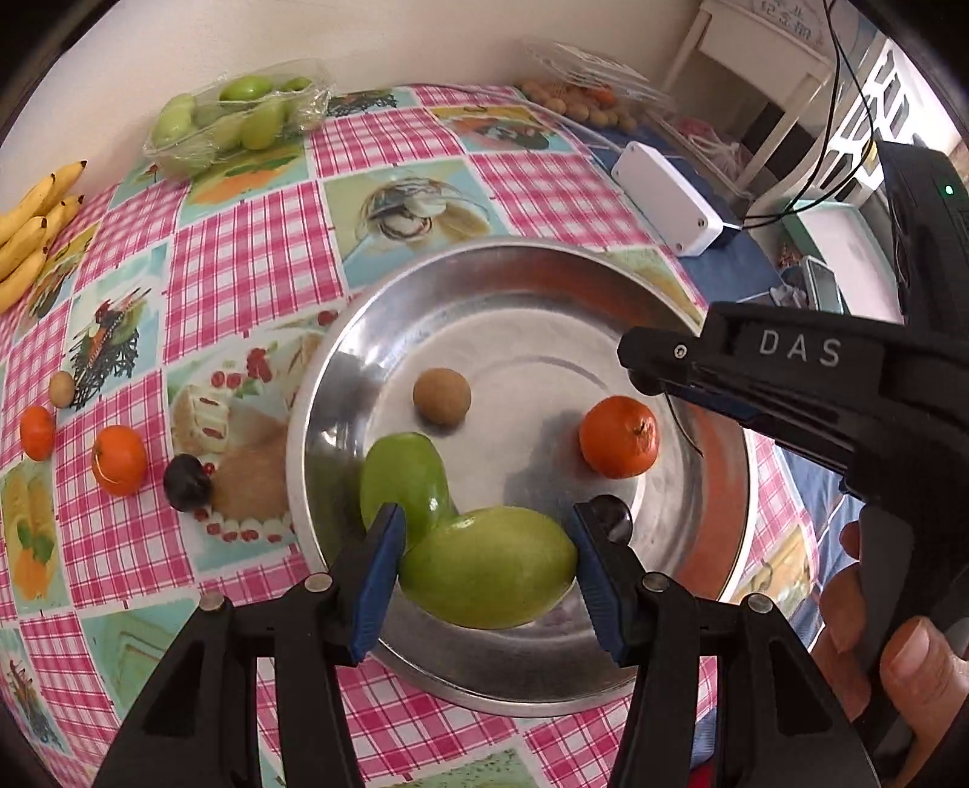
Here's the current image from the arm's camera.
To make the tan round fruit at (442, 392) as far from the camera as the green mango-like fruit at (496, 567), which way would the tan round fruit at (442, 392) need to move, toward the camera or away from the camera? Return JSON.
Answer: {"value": "toward the camera"}
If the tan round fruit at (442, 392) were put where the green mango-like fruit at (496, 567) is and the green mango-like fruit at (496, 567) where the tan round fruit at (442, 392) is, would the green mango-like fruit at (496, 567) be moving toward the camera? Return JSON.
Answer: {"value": "no"}
